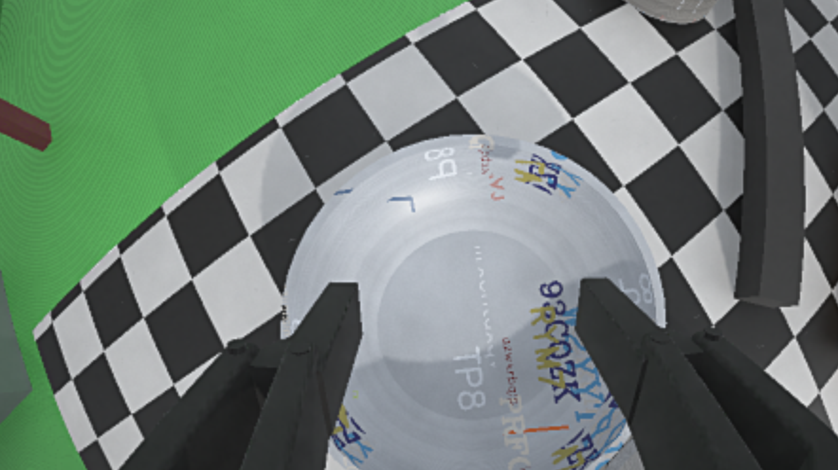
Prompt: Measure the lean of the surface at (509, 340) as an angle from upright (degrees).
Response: 90 degrees

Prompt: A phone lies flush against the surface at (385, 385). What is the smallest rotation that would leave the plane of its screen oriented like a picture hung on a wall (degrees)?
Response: 64 degrees

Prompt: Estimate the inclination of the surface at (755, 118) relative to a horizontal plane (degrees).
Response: 89 degrees

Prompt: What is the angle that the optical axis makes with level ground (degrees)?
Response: 78 degrees

